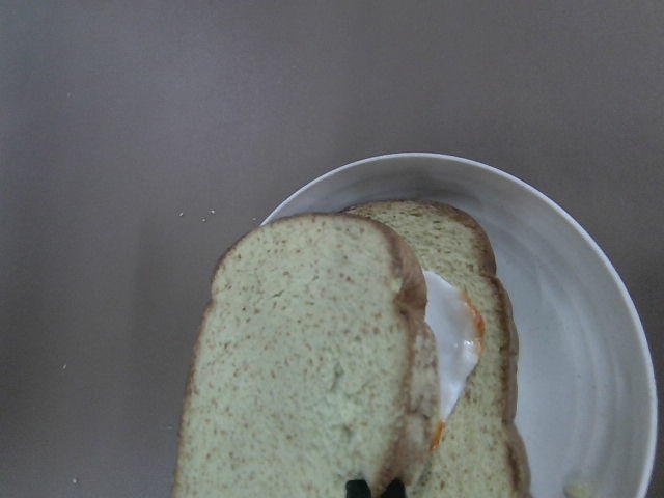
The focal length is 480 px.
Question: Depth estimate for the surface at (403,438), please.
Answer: That's 12.9 centimetres.

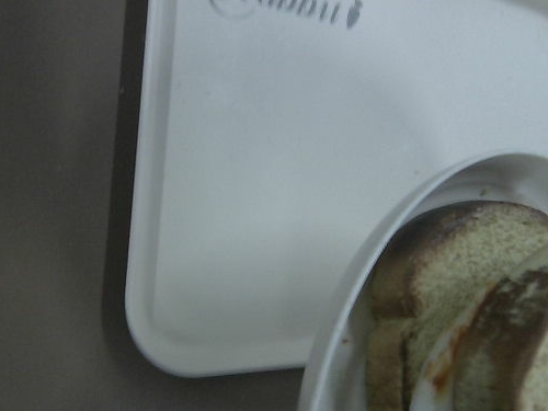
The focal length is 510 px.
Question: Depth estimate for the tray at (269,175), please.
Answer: That's 25.0 centimetres.

